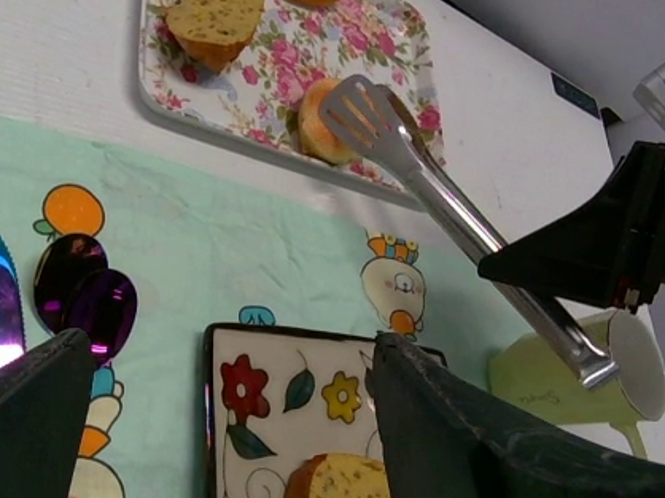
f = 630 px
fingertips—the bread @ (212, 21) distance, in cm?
32.5 centimeters
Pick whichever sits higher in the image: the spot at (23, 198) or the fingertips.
the spot at (23, 198)
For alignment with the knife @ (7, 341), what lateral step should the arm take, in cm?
left 11.9 centimeters
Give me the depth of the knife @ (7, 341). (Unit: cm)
31.4 centimeters
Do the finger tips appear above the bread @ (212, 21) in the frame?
no
